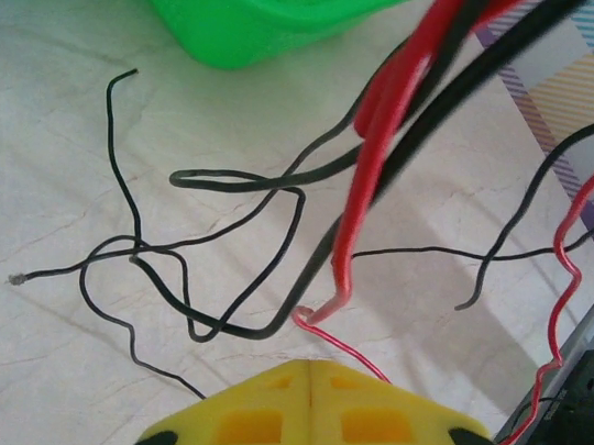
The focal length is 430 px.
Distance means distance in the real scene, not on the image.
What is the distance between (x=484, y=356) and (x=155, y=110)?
31.6 cm

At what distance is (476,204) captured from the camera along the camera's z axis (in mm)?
419

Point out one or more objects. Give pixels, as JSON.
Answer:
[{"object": "thin red wire", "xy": [341, 343]}]

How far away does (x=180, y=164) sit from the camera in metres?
0.275

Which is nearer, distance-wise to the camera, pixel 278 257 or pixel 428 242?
pixel 278 257

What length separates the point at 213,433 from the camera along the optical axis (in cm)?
6.6

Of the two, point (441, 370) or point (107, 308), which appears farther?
point (441, 370)

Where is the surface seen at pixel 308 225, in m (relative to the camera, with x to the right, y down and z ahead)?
(0.008, 0.002, 0.309)

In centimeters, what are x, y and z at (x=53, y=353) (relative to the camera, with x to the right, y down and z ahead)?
(-11.6, 6.3, 20.8)

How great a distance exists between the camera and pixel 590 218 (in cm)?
58.6

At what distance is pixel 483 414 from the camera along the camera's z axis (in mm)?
331

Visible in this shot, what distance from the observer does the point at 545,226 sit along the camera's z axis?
470mm

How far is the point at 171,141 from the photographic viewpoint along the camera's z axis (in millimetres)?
277

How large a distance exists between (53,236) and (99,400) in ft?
0.282

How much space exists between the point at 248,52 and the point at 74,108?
0.112 m

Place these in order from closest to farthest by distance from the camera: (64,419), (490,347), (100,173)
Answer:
(64,419), (100,173), (490,347)

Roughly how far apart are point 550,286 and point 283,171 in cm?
31.5

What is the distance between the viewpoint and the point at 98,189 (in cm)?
24.4
